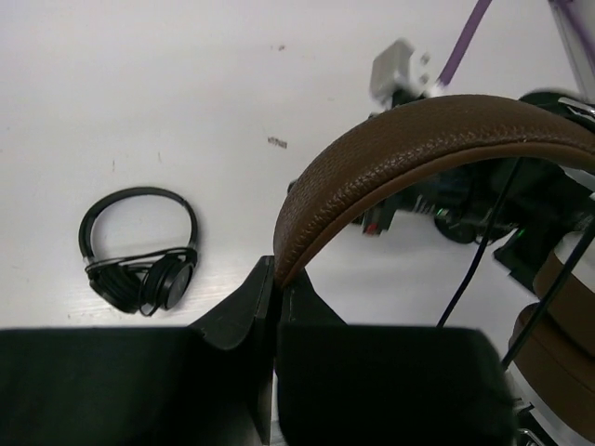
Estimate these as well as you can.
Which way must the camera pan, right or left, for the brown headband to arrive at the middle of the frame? right
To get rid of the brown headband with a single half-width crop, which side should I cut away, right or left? right
